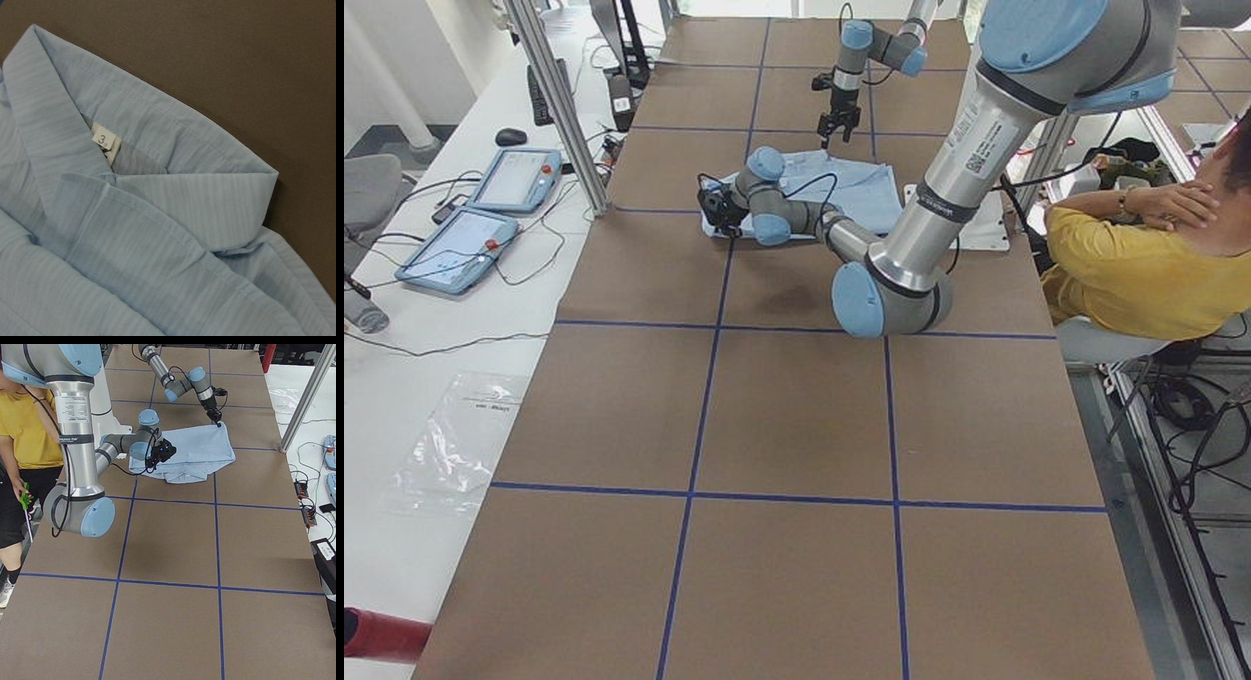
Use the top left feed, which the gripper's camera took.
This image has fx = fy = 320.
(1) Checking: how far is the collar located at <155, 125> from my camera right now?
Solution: It's about 21.9 cm away.
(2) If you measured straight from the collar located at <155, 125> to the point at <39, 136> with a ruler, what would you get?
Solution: Best guess: 8.8 cm.
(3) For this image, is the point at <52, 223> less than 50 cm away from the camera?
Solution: Yes.
